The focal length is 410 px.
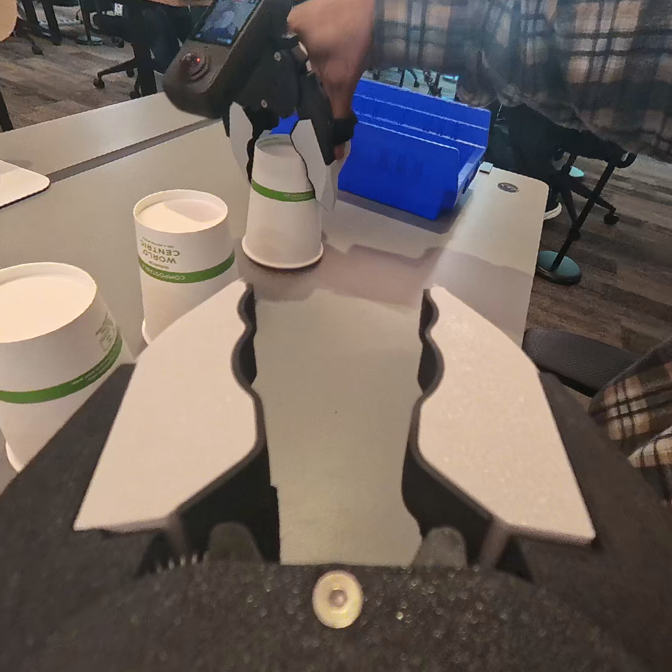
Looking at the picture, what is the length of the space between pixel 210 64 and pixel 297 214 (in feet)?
0.512

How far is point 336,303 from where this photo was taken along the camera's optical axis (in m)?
0.405

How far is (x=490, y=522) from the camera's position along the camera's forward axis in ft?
0.209

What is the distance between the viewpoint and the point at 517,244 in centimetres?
53.1

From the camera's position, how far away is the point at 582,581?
0.056m

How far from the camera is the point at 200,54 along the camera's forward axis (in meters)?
0.256

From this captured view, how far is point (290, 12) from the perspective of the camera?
1.015ft

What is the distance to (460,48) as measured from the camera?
0.318 metres

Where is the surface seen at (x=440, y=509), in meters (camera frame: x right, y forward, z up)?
(0.018, 0.072, -0.030)

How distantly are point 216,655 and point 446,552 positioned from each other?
31mm

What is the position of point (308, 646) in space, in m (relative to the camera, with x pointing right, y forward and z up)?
(-0.003, 0.047, -0.034)

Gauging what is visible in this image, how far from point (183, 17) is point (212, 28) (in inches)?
105.42

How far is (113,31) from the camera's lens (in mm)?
2622

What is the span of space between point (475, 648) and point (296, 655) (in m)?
0.020

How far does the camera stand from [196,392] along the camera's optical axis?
0.276 ft

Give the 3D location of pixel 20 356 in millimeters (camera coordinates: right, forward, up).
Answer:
(-148, 196, -9)

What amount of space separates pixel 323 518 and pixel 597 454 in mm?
213
